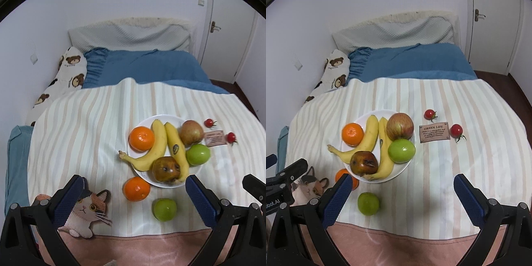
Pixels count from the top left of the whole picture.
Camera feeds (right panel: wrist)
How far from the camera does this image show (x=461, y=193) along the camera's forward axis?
8.4 cm

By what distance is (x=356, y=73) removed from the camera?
1.089 meters

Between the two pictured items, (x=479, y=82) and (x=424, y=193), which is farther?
(x=479, y=82)

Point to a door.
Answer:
(493, 33)

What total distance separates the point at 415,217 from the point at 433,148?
0.161 meters

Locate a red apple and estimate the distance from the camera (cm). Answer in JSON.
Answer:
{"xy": [400, 127], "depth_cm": 27.7}

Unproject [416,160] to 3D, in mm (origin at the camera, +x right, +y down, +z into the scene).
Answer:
(40, 62, 285)

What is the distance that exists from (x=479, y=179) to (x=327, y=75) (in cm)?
138.2

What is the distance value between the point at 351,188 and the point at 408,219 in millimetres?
195

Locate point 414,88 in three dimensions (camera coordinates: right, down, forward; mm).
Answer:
(48, -144, 395)

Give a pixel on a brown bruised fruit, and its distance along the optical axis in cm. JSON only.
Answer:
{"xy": [364, 163], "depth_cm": 25.4}

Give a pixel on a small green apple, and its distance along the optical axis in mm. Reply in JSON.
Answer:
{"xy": [368, 203], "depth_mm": 254}

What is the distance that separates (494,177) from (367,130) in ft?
1.093

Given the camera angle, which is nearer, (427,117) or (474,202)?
(474,202)

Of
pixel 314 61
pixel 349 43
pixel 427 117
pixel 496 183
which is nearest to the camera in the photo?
pixel 496 183

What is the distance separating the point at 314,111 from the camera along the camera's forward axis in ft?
1.363

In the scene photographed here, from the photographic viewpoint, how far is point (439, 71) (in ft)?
1.385

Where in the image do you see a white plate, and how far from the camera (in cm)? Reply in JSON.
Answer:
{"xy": [363, 118], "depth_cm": 37.1}

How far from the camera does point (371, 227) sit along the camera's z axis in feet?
0.766

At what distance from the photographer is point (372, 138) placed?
1.074 feet

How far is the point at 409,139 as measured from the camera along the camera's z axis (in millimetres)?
312

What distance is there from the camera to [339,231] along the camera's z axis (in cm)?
22.8

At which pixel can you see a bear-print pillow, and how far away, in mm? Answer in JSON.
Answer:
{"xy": [335, 70], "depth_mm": 1041}
